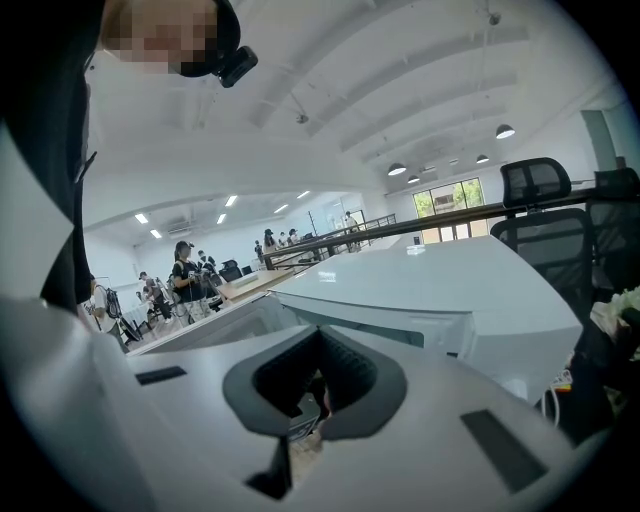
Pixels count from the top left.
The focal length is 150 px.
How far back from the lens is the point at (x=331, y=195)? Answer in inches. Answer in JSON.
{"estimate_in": 191.0}
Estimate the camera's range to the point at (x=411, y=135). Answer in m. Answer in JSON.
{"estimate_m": 3.489}
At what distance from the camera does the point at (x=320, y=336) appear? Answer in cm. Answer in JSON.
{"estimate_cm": 9.6}
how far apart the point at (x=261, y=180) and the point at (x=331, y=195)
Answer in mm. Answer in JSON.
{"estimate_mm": 2670}
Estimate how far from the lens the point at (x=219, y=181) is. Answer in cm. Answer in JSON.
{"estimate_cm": 217.5}
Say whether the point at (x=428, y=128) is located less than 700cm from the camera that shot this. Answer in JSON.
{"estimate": true}
